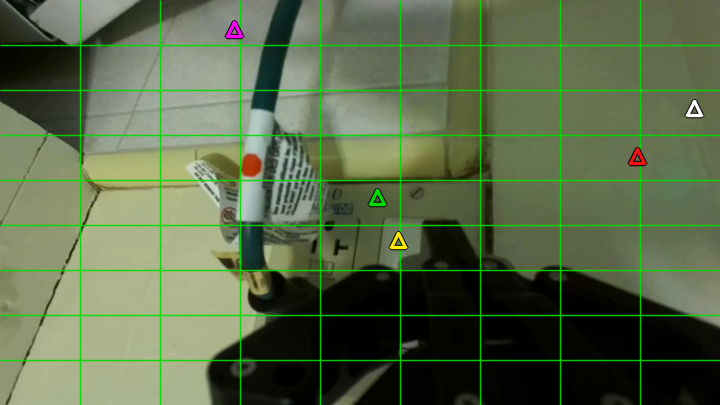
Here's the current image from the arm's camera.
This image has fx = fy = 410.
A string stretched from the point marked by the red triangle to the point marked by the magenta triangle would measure 27 centimetres.
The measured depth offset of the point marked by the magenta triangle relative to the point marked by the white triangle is 12 centimetres.
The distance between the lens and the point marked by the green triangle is 22 centimetres.
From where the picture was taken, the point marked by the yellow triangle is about 21 centimetres away.
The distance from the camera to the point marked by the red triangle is 18 centimetres.
